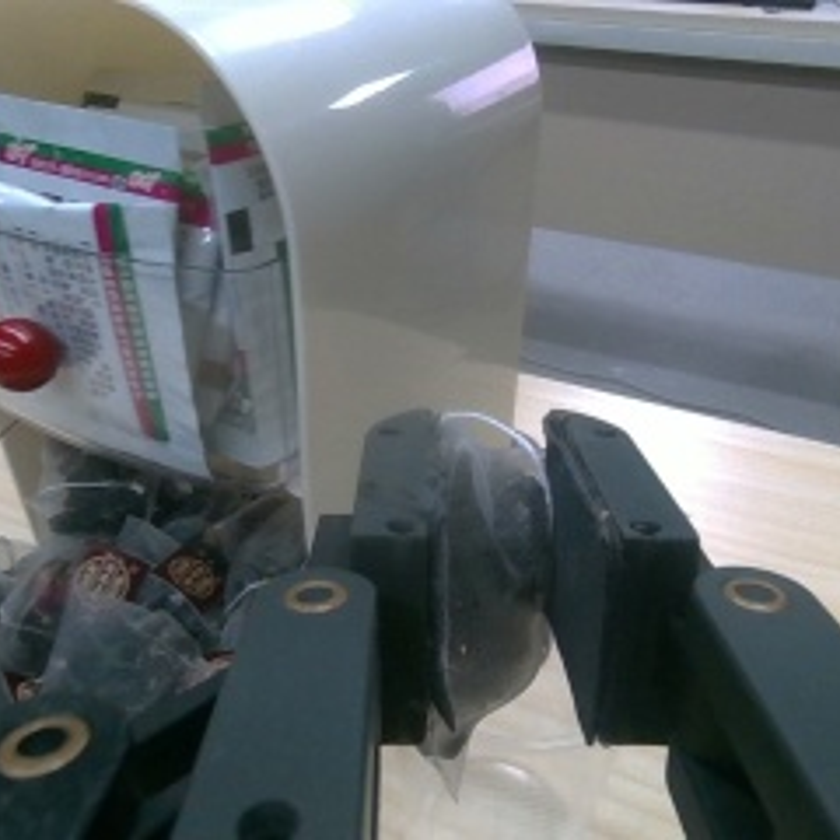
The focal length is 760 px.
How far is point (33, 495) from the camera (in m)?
0.246
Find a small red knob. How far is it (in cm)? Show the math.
Position in the image: (19, 351)
Edge pixels: (21, 320), (21, 390)
Apparent size = 390 - 320 = 70 px
Actual size ≈ 1.6 cm
Depth = focal length * actual size / apparent size = 760 * 1.6 / 70 = 17.4 cm
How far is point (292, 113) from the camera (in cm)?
14.8
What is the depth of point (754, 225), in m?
1.350
